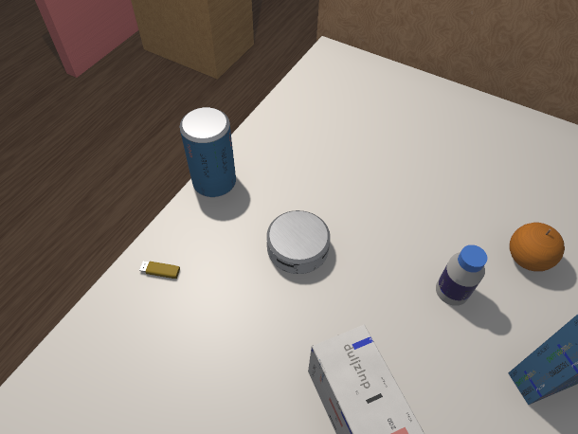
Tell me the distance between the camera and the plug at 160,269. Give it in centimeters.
64.1 cm
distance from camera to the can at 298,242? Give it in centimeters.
63.7 cm
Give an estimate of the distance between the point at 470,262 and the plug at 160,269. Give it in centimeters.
38.7 cm
